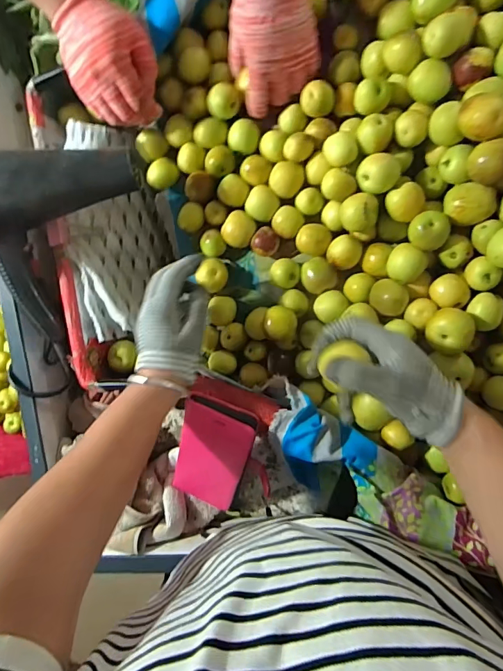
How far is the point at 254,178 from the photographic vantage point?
48.1 cm

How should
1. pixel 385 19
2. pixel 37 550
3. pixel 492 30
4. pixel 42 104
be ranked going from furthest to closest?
pixel 42 104 > pixel 385 19 > pixel 492 30 > pixel 37 550

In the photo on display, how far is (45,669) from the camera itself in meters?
0.244

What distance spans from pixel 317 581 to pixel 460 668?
8.1 centimetres

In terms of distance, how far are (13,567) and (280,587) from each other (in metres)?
0.180

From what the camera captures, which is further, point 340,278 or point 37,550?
point 340,278

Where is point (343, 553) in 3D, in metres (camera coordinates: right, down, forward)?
(0.062, 0.147, 0.277)

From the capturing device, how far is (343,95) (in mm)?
439

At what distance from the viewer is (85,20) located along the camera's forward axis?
1.359ft

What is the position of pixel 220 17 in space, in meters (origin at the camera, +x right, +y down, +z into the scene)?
(-0.035, -0.359, 0.464)

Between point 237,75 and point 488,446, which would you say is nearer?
point 488,446

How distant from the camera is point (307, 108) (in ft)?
1.449

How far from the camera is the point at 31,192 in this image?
16.36 inches

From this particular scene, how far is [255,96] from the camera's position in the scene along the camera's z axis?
0.446m

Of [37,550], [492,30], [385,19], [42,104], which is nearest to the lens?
[37,550]

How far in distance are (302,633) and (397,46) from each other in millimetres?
487

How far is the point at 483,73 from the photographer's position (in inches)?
14.93

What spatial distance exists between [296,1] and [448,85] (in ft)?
0.547

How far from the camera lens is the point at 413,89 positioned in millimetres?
408

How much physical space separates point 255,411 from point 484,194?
1.005 feet

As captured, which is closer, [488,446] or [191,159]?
[488,446]

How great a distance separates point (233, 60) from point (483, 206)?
0.309 m

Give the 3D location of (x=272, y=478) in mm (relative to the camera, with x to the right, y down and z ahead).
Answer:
(27, 185, 528)
